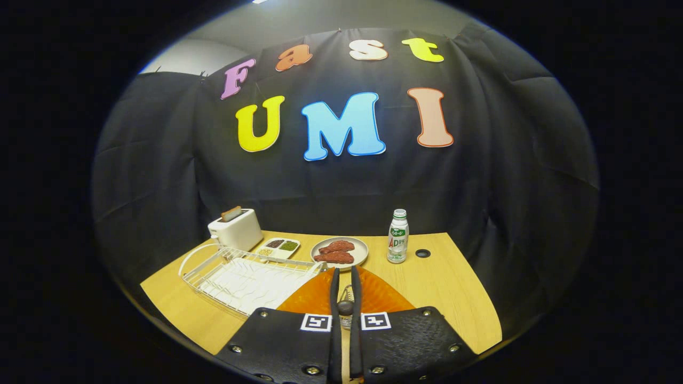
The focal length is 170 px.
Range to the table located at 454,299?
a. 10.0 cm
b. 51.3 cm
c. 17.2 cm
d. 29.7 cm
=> d
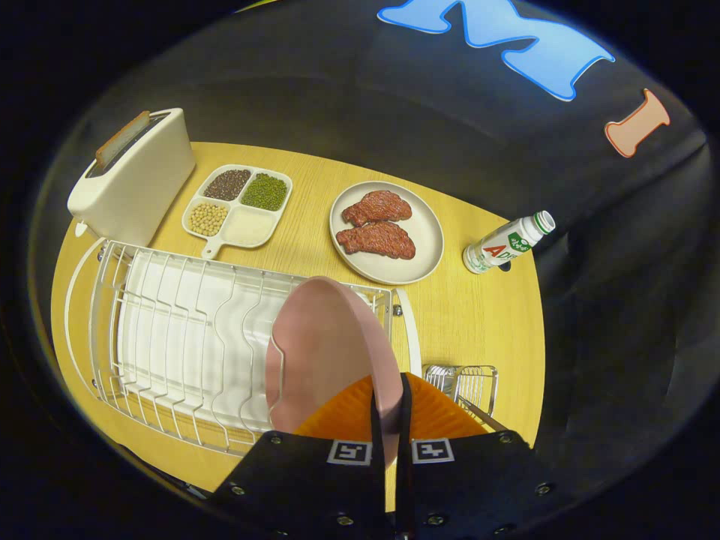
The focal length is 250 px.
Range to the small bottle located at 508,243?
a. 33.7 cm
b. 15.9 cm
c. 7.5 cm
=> a
